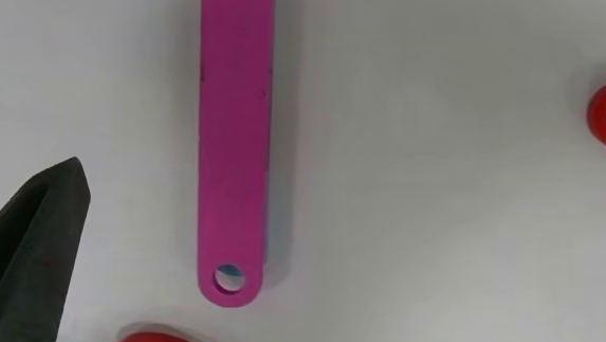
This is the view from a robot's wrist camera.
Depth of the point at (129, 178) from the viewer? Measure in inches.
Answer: It's roughly 8.4in from the lens.
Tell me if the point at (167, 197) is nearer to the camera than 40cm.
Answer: Yes
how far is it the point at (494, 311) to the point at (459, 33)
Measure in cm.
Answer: Looks like 8.4cm.
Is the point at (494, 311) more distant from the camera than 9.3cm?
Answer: Yes
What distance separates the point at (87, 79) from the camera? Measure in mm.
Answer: Depth: 211mm.
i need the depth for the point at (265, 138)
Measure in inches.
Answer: The camera is 7.6in from the point at (265, 138).
